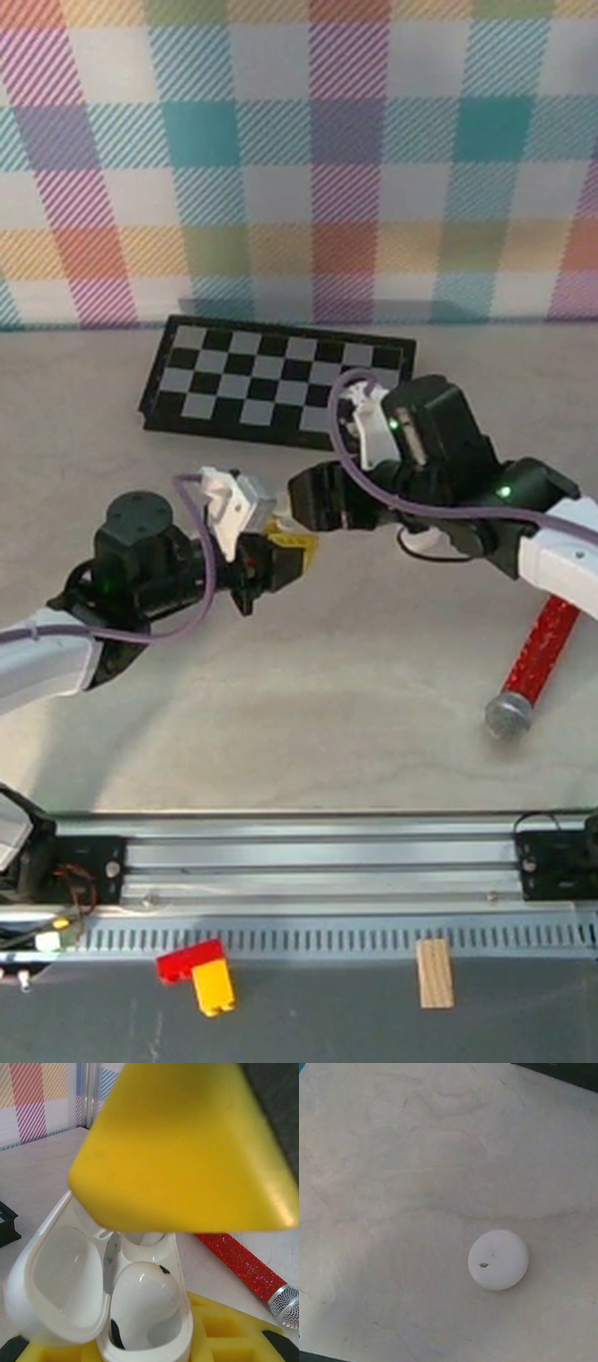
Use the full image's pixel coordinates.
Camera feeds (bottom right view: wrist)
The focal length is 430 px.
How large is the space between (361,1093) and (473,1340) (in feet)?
1.129

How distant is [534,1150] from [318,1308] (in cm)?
25.9

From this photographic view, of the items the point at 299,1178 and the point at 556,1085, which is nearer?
the point at 556,1085

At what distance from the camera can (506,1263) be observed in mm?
333

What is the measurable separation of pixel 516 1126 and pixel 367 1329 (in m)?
0.232

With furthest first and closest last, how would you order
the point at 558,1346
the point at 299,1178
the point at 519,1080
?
the point at 299,1178
the point at 519,1080
the point at 558,1346

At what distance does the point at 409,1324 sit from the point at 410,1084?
277mm

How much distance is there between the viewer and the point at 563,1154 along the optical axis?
37.1cm

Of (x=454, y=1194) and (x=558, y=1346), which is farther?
(x=454, y=1194)

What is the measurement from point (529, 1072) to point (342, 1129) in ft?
0.758

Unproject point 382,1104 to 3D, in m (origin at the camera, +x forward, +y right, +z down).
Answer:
(0.515, -0.076, -0.123)

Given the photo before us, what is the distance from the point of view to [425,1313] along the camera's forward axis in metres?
0.367

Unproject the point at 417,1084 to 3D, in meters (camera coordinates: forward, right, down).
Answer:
(0.500, -0.034, -0.142)

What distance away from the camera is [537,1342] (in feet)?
1.020

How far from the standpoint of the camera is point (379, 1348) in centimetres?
37.3

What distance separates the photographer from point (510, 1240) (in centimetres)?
33.9

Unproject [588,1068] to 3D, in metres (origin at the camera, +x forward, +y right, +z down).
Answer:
(0.356, 0.113, -0.115)

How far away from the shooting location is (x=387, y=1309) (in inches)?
15.24

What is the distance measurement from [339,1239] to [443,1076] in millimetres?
208

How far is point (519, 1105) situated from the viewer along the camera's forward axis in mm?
417

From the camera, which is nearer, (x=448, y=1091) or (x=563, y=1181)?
(x=563, y=1181)

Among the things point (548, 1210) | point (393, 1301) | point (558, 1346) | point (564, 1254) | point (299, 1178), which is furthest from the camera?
point (299, 1178)

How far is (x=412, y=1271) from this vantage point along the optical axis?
0.393 meters
